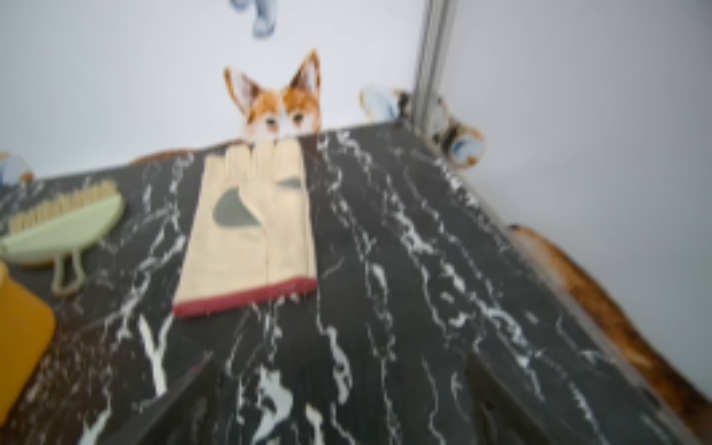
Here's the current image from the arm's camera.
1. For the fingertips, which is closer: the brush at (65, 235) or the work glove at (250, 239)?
work glove
